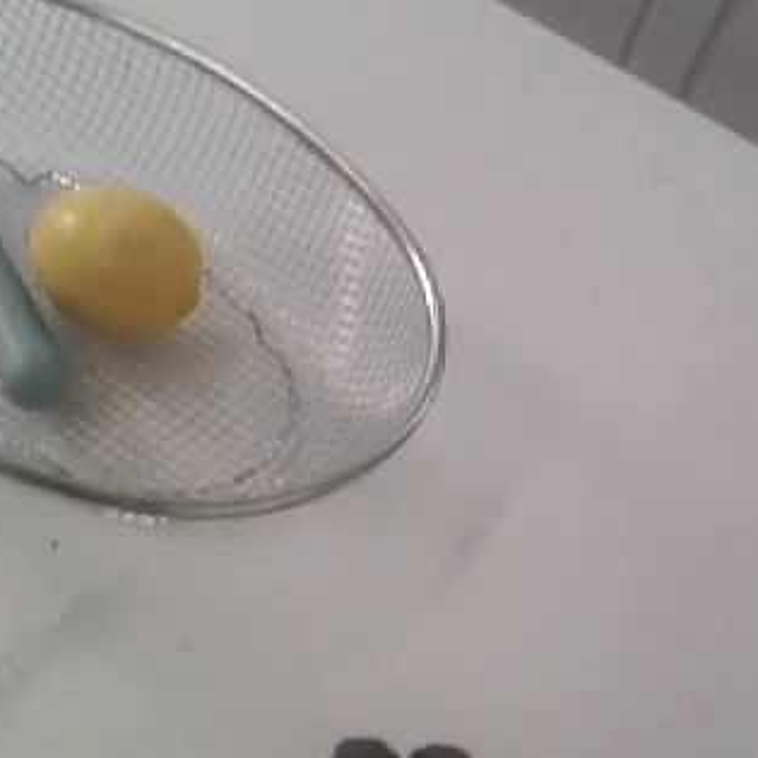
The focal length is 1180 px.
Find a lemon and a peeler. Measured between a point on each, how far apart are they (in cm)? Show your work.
Lemon: pixel (114, 256), depth ≈ 43.9 cm
Peeler: pixel (30, 359), depth ≈ 43.1 cm
Offset in the image plane ≈ 4.9 cm
Depth offset = 43.9 − 43.1 = 0.8 cm
Distance = √(offset in the image plane² + depth offset²) = √(4.9² + 0.8²) = 5.0 cm
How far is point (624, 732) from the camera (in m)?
0.430
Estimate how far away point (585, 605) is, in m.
0.459
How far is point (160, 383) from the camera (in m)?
0.475
